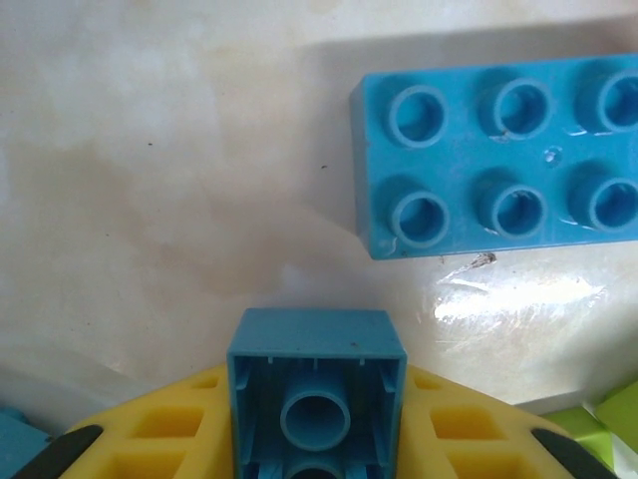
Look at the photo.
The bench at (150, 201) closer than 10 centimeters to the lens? Yep
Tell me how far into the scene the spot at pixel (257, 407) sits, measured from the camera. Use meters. ~0.070 meters
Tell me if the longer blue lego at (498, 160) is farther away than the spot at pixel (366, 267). Nope
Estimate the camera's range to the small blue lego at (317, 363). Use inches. ~2.9 inches
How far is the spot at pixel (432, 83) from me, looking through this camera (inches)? ~2.5 inches
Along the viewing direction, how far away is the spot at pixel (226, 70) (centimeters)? ~8.0 centimeters
